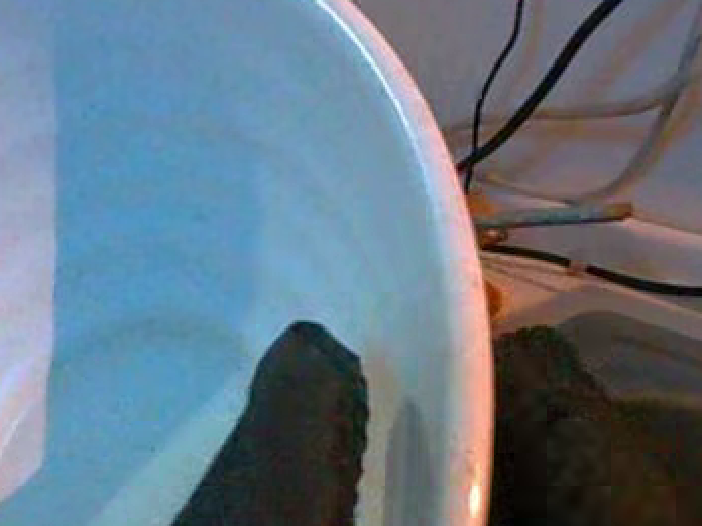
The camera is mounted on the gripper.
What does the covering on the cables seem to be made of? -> Plastic or rubber
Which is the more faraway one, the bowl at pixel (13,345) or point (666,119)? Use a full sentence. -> Looking at the bowl at pixel (13,345) and point (666,119), the one further back is point (666,119).
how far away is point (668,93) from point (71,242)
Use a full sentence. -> The distance of point (71,242) from point (668,93) is about 382 mm.
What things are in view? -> A pale curved container, cables, dark gripper fingers
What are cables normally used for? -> They carry electrical power or signals.
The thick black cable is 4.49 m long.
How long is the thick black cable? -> 4.49 m
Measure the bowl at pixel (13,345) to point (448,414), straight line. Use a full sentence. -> Measured point to point, the bowl at pixel (13,345) and point (448,414) are 113 mm apart.
